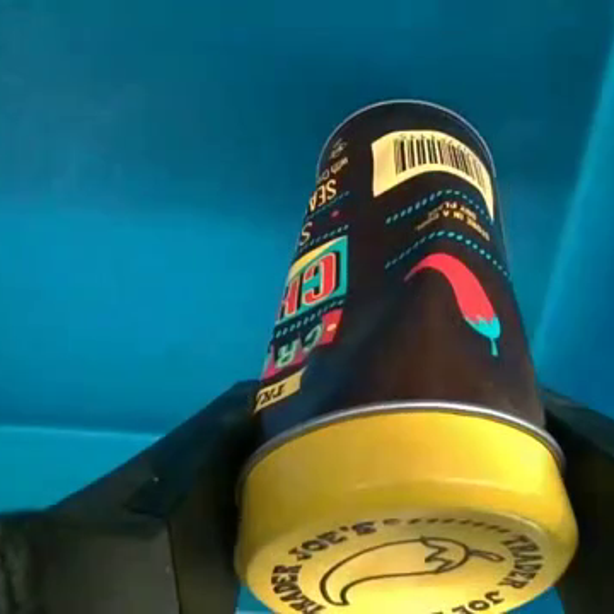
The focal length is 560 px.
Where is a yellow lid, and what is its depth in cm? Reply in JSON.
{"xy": [406, 510], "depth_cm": 6.3}
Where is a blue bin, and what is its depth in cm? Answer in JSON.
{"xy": [50, 152], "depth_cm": 16.7}
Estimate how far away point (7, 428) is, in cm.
21.2
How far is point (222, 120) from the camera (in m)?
0.163
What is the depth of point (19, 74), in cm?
15.6
